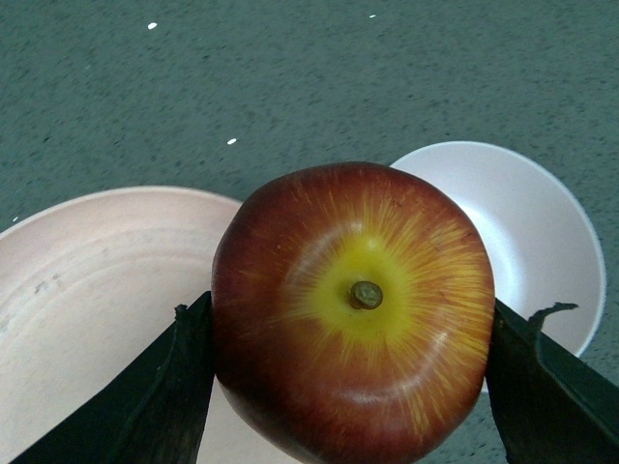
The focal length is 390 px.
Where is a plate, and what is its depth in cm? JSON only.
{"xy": [536, 229], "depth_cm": 19.9}
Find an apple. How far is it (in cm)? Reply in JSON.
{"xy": [353, 287], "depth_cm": 8.1}
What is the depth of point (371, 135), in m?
0.24
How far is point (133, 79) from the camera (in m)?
0.25
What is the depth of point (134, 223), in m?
0.20
